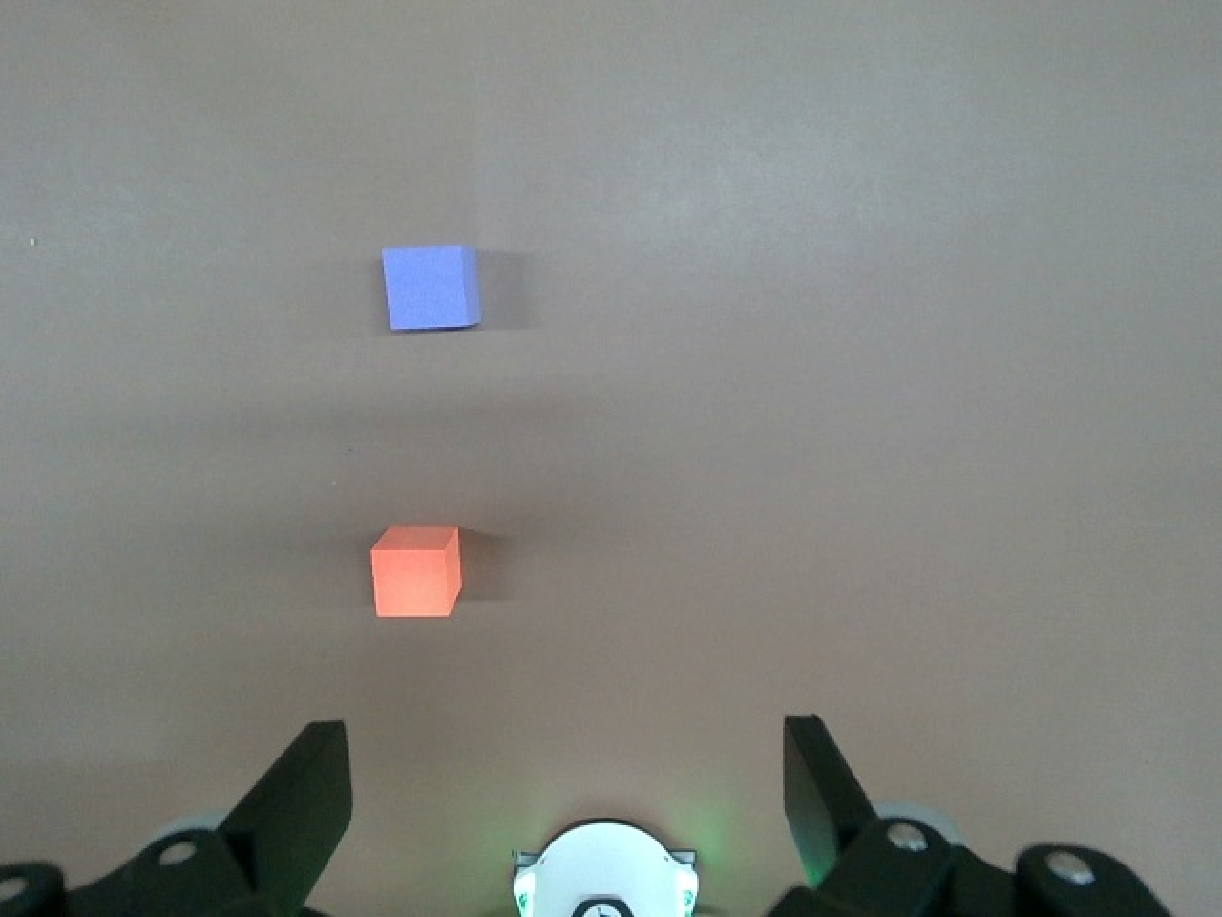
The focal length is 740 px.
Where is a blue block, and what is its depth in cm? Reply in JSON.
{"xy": [430, 281], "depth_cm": 55.7}
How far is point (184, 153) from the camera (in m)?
0.596
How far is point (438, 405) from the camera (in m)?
0.644
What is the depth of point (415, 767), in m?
0.731
